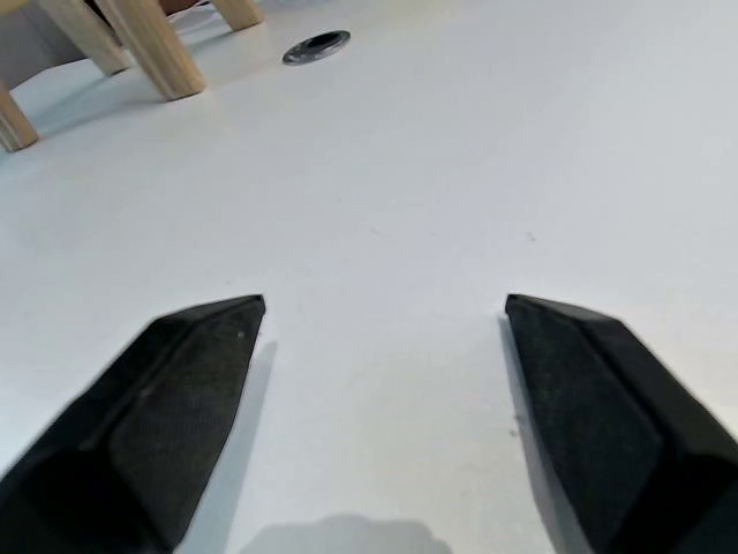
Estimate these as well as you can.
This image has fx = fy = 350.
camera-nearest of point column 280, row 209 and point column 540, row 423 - point column 540, row 423
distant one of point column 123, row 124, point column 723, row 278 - point column 123, row 124
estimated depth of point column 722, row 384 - 7.9 cm
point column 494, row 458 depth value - 8.2 cm
